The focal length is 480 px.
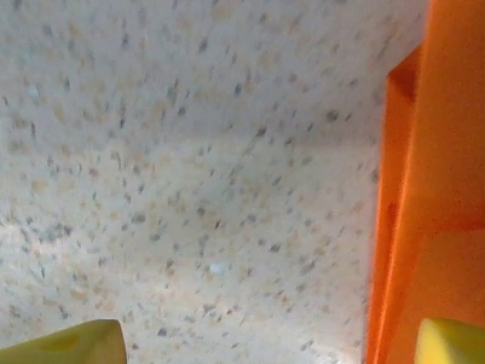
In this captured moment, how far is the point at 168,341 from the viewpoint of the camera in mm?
162

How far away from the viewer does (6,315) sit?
16.2 centimetres

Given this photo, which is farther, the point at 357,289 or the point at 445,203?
the point at 357,289

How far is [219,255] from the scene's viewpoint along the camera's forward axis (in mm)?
158

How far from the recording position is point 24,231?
158 millimetres

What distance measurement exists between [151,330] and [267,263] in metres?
0.046

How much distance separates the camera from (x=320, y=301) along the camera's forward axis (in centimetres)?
15.9

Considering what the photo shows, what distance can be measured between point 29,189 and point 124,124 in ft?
0.123

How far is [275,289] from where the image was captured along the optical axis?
159 mm

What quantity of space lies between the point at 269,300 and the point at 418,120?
0.248 ft

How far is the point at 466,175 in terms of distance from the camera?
13.7 centimetres

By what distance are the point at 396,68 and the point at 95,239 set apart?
0.112m

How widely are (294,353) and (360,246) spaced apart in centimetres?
4.3

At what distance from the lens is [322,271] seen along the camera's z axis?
0.517ft

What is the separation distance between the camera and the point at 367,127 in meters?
0.150

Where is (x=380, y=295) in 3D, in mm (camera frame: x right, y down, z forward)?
(45, 37, 155)

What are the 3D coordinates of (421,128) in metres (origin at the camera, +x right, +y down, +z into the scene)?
(0.051, -0.015, 0.133)

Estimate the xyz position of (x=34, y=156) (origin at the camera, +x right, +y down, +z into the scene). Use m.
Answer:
(-0.067, -0.008, 0.154)

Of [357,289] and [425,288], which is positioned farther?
[357,289]

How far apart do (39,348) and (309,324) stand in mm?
100
